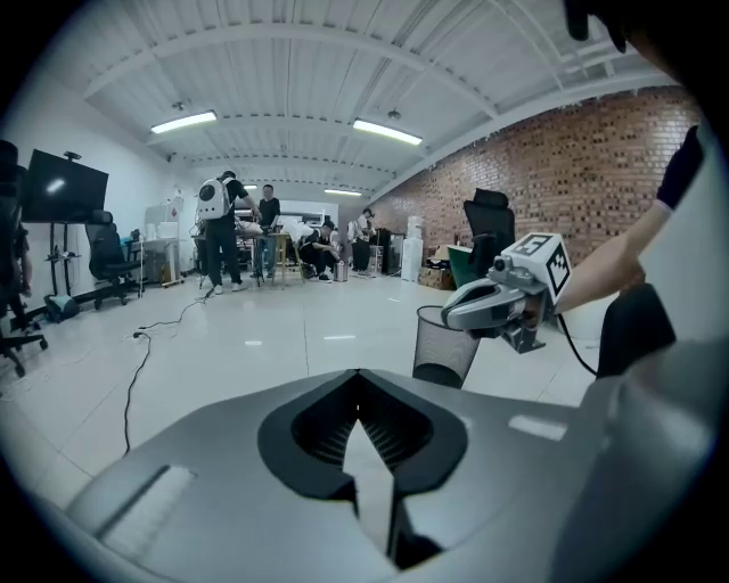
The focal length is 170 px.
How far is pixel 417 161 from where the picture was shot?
3.494 meters

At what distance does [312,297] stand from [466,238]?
7.927 feet

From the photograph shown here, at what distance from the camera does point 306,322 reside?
42.55 inches

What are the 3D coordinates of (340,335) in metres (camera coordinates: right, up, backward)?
(-0.110, -0.249, -0.927)

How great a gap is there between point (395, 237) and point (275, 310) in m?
3.246

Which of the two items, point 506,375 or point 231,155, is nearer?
point 506,375

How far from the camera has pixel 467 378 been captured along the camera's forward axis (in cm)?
56.0

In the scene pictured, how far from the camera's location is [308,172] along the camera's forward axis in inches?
168.97

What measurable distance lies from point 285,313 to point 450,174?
11.102 ft

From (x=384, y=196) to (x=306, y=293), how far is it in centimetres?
446.3

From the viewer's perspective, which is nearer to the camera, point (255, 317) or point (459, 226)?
point (255, 317)

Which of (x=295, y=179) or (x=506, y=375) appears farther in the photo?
(x=295, y=179)

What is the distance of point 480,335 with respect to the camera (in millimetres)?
230

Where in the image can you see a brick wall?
(547, 172)

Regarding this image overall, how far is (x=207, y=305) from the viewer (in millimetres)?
1250

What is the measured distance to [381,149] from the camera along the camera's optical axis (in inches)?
125.22

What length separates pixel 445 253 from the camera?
2.420 metres

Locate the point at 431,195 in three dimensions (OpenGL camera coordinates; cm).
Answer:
(143.2, 191.6, -306.5)
